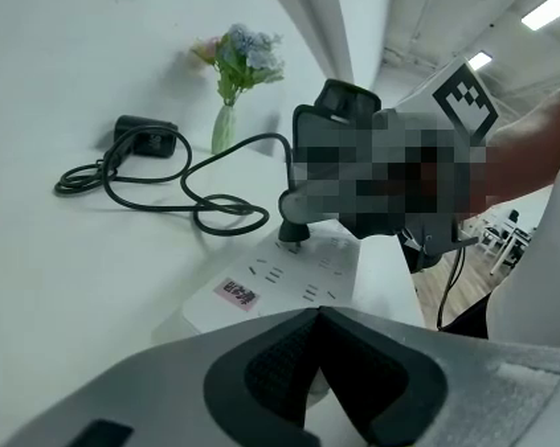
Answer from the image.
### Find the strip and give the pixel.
(281, 279)

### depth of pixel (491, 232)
~93.1 in.

